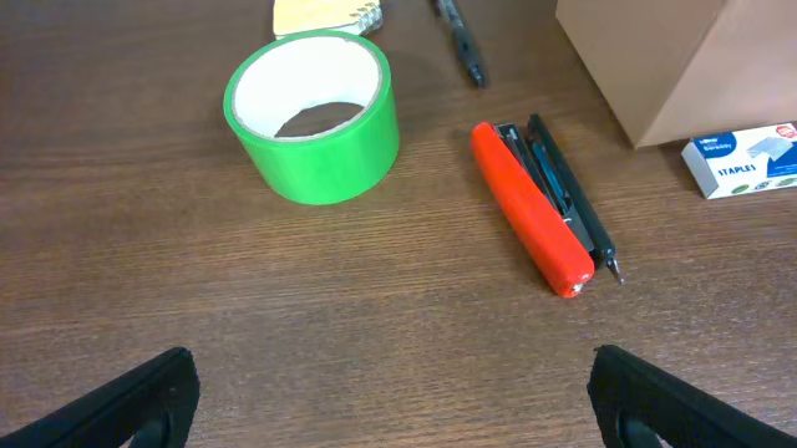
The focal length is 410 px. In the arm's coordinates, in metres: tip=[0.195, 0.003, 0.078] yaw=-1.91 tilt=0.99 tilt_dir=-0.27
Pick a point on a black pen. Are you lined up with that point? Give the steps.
Black pen: pixel (463, 45)
Going straight down, the gripper lands at: (419, 409)
Gap right in the picture ≈ 0.035 m
Gap up in the picture ≈ 0.232 m
Picture right, in the arm's axes = (cos(yaw), sin(yaw)) = (cos(-1.91), sin(-1.91)) = (-0.333, -0.943)
Picture up, in the arm's axes = (-sin(yaw), cos(yaw)) = (0.943, -0.333)
Move = gap right * picture right + gap up * picture up = 0.035 * (-0.333, -0.943) + 0.232 * (0.943, -0.333) = (0.207, -0.110) m
Goal = tip + move = (0.195, 0.003) + (0.207, -0.110) = (0.402, -0.107) m
Distance to move = sqrt(0.207^2 + (-0.110)^2) = 0.234 m
Lined up (within 0.02 m)? 0.234 >= 0.02, so no
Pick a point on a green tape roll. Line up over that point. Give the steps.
Green tape roll: pixel (319, 67)
Going straight down, the gripper lands at: (419, 409)
Gap right in the picture ≈ -0.057 m
Gap up in the picture ≈ 0.188 m
Picture right, in the arm's axes = (cos(yaw), sin(yaw)) = (cos(-1.91), sin(-1.91)) = (-0.333, -0.943)
Picture up, in the arm's axes = (-sin(yaw), cos(yaw)) = (0.943, -0.333)
Move = gap right * picture right + gap up * picture up = -0.057 * (-0.333, -0.943) + 0.188 * (0.943, -0.333) = (0.196, -0.009) m
Goal = tip + move = (0.195, 0.003) + (0.196, -0.009) = (0.391, -0.006) m
Distance to move = sqrt(0.196^2 + (-0.009)^2) = 0.196 m
Already lined up (within 0.02 m)? 0.196 >= 0.02, so no
